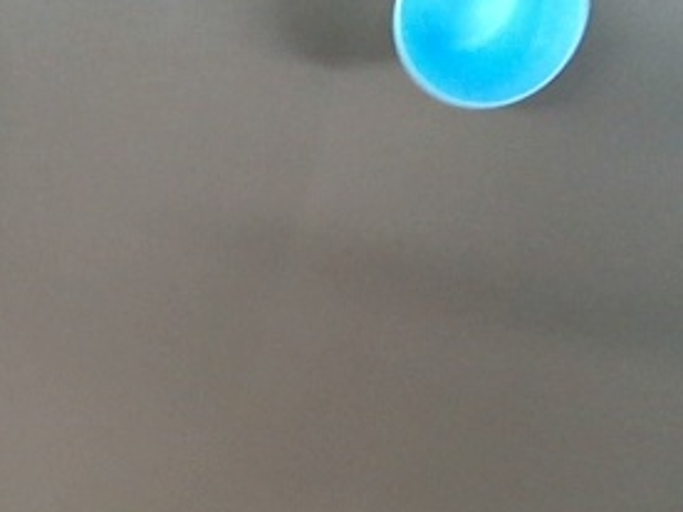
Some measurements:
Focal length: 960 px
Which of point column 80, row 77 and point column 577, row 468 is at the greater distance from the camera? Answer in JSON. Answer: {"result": "point column 577, row 468"}
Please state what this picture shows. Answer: The picture shows a bright blue, rounded cup or bowl, partly out of frame, above a plain greyish-brown surface.
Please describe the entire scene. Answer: A plain greyish-brown surface with soft, blurry shadows fills most of the view. At the top, to the right of centre, a bright blue, hollow object resembling a cup or bowl is partly cut off by the edge of the image. No other distinct objects are visible.
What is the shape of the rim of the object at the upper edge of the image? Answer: Round, partly cut off
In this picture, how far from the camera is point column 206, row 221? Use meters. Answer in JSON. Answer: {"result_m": 0.523}
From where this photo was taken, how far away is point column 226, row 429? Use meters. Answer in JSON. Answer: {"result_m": 0.568}
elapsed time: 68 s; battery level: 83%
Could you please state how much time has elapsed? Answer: The elapsed time is 68 seconds.
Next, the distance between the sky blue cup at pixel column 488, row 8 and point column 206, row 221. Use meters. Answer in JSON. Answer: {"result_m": 0.178}
